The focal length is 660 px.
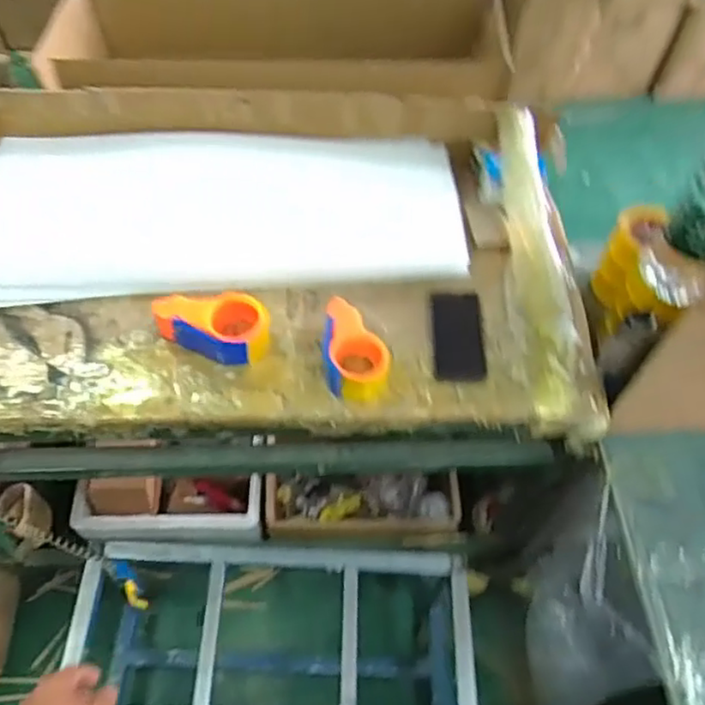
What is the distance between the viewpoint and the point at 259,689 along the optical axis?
1361 mm

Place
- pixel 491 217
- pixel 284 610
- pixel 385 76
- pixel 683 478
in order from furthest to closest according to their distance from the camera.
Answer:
pixel 284 610, pixel 385 76, pixel 491 217, pixel 683 478

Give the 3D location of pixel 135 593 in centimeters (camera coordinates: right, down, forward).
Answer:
(-42.2, 46.9, 129.4)

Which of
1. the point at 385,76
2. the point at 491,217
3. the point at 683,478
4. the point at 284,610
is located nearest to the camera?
the point at 683,478

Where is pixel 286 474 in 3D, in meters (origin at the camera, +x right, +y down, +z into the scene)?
(-0.166, 0.305, 1.656)

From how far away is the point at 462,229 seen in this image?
1.084m

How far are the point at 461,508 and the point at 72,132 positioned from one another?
107.1 centimetres

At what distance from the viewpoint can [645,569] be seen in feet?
2.996

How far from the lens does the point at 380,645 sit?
4.961ft

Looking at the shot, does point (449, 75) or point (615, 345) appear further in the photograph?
point (449, 75)

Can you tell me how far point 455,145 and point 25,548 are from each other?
3.786ft

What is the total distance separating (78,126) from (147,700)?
114.1 cm

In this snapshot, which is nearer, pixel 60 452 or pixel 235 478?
pixel 60 452

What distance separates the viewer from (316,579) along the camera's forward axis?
58.24 inches

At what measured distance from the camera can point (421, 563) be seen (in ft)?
3.922

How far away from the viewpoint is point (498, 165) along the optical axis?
113.1cm

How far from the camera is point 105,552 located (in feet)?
3.987

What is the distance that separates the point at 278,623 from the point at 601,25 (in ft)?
7.941

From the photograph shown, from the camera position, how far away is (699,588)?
0.944 meters

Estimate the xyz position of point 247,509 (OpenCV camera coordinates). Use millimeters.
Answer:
(-229, 341, 1450)

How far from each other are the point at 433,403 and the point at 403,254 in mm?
286

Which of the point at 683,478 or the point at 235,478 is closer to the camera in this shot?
the point at 683,478

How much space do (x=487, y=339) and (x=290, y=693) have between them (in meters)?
0.858
